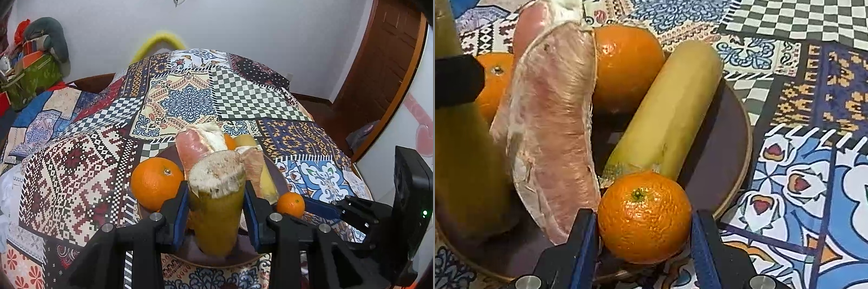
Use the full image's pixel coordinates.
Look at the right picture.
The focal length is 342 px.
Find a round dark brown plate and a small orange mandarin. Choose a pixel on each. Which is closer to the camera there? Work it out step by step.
Round dark brown plate: at (728, 148), depth ≈ 17.0 cm
Small orange mandarin: at (645, 217), depth ≈ 11.2 cm
Compare the depths: 11.2 < 17.0
Answer: small orange mandarin
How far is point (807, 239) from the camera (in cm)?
13.7
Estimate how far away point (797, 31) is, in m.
0.268
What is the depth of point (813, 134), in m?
0.172
